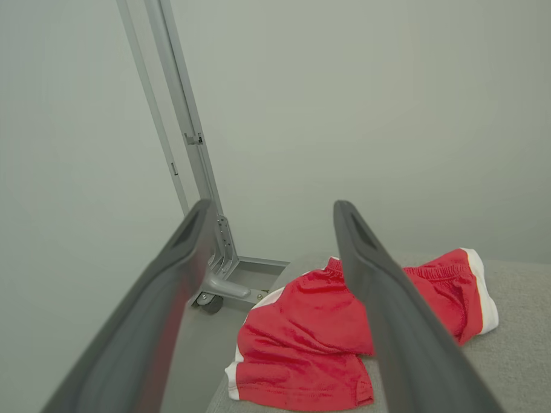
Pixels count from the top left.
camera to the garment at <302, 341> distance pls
33.1 cm
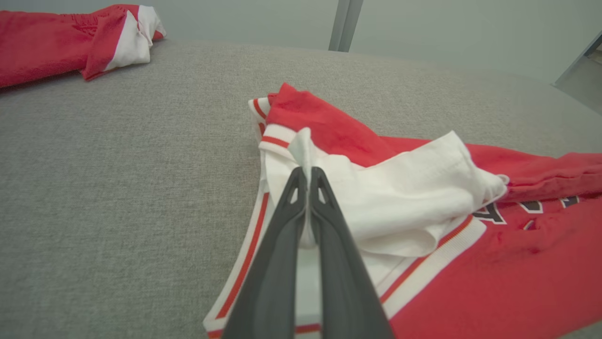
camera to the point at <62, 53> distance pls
19.9 cm
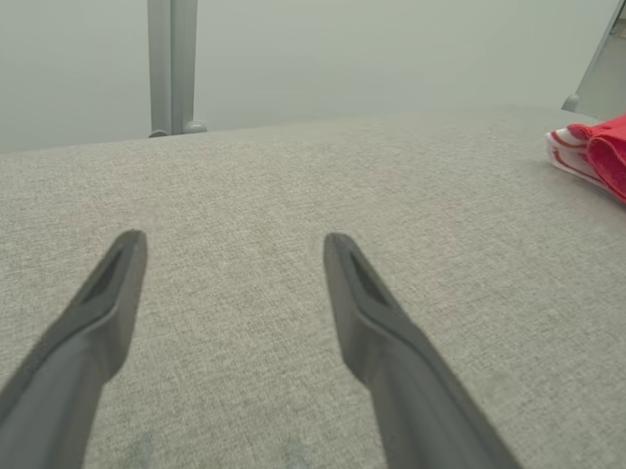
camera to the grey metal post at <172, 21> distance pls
56.9 cm
